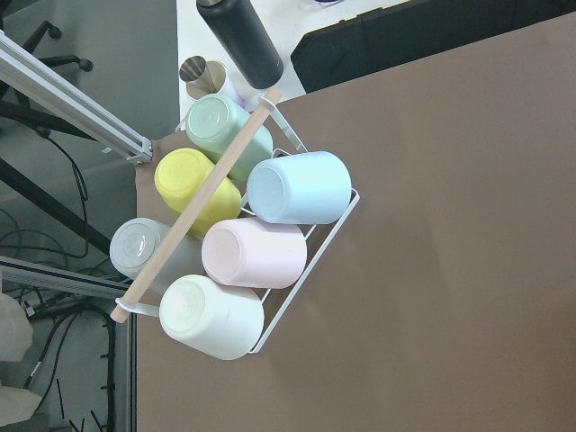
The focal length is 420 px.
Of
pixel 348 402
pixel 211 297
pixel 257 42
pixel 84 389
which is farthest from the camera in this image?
pixel 84 389

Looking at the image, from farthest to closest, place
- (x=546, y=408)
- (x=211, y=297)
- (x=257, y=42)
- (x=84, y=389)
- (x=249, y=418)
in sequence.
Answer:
(x=84, y=389), (x=257, y=42), (x=249, y=418), (x=546, y=408), (x=211, y=297)

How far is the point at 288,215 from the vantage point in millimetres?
371

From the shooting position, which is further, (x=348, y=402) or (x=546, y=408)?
(x=348, y=402)

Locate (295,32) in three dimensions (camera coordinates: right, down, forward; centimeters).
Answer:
(1.3, -32.9, 74.3)

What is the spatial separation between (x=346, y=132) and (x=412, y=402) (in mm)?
322

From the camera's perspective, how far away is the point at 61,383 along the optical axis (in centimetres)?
140.9

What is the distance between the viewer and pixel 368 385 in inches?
17.33

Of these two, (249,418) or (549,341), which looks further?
(249,418)

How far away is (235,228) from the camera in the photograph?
36.2cm

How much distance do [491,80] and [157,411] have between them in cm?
56.5

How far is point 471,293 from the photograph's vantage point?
43.5cm

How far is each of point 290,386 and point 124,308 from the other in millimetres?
211

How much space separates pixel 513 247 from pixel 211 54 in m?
0.61

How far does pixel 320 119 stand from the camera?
556mm

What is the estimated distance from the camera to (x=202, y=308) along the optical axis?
13.78 inches

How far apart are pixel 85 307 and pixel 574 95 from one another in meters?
1.49

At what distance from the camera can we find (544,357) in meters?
0.40

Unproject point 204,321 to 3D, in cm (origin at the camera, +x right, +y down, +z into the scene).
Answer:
(-6.9, 8.6, 34.7)

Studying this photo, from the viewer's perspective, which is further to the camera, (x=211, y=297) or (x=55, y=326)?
(x=55, y=326)

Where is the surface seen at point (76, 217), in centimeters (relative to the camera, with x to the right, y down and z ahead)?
(-69.0, -0.3, 136.0)

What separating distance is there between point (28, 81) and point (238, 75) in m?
0.37

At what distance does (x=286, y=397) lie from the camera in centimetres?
46.4
